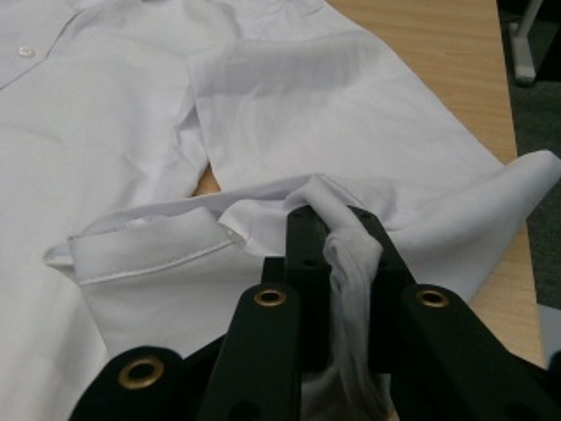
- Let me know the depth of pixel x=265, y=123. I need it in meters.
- 0.231 meters
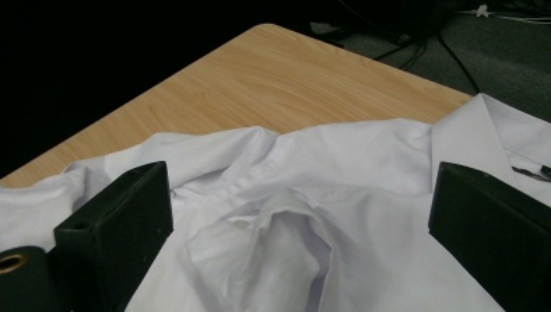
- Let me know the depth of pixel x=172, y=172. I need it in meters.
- 0.283 meters
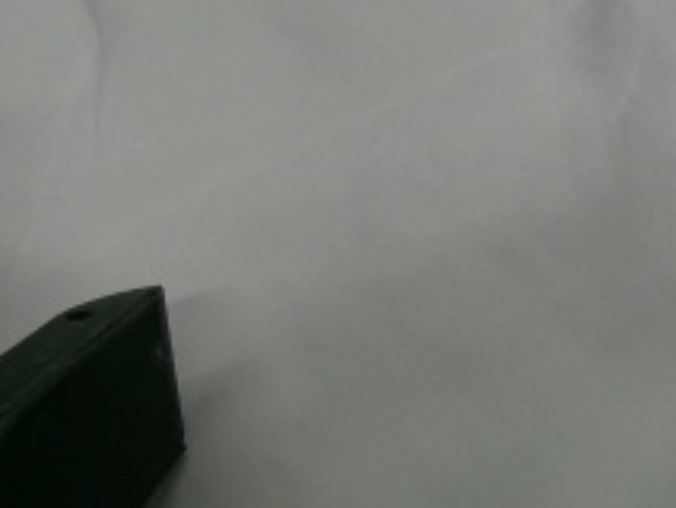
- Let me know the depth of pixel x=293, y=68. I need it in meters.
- 0.126 meters
